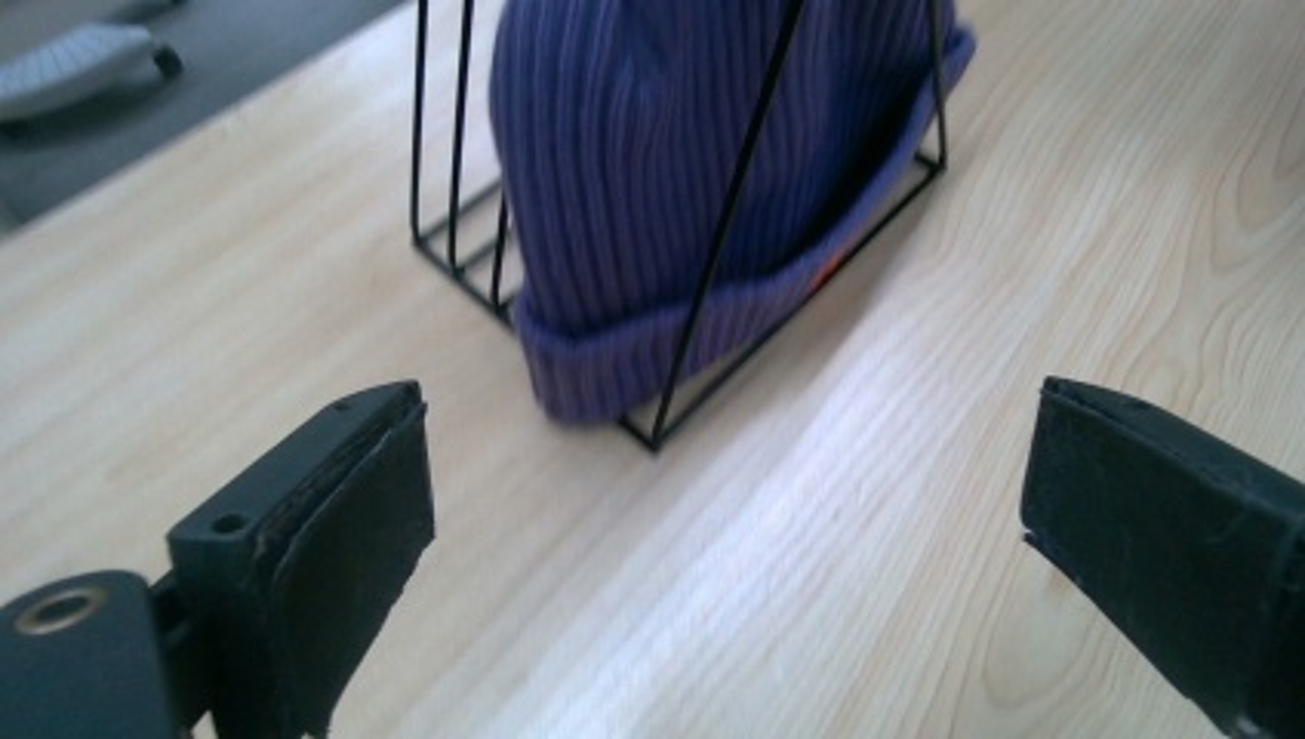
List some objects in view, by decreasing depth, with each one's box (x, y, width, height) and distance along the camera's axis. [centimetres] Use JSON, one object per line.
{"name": "grey office chair base", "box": [0, 22, 182, 110], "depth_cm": 137.1}
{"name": "black wire basket", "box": [409, 0, 539, 453], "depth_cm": 29.9}
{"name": "purple knit beanie", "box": [489, 0, 447, 422], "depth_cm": 16.0}

